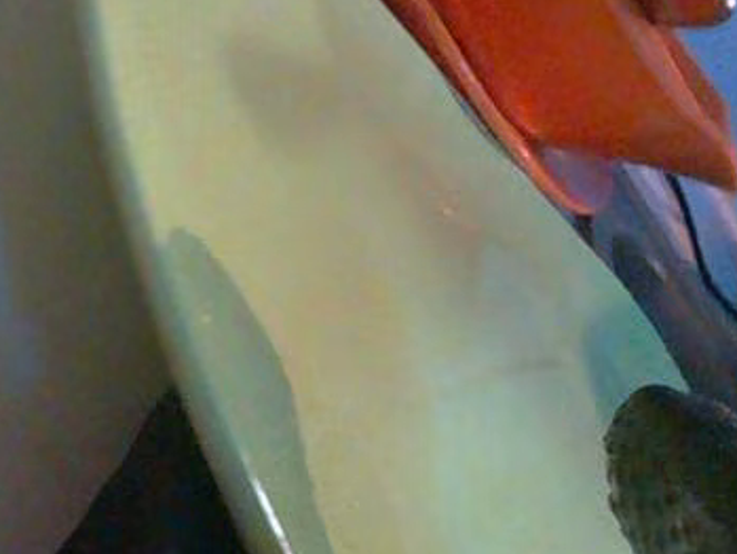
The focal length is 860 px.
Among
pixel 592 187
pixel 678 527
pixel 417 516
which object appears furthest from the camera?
pixel 592 187

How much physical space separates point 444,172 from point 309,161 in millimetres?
61

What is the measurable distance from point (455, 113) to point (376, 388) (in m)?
0.108

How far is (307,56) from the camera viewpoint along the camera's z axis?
6.64 inches

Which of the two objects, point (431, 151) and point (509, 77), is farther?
point (509, 77)

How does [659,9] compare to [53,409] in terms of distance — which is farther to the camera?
[659,9]

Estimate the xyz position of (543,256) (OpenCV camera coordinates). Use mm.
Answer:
(47, -5, 233)

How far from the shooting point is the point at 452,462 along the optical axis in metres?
0.144

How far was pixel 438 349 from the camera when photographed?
161 mm

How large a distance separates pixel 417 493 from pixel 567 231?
0.141 m

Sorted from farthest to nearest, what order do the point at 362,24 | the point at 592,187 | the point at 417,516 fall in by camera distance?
the point at 592,187, the point at 362,24, the point at 417,516

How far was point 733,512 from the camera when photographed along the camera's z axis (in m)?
0.072

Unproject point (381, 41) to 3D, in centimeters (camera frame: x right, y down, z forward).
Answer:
(0.3, -5.3, 20.1)

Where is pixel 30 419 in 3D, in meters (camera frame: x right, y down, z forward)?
(-0.032, 0.014, 0.079)

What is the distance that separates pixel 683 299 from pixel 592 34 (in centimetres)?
29.0

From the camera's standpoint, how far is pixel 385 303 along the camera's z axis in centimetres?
15.2

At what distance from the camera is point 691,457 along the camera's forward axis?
0.266 feet

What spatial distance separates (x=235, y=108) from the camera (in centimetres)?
13.3

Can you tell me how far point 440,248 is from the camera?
0.608 ft

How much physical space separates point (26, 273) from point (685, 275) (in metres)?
0.487

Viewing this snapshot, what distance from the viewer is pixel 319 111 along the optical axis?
16.3 centimetres
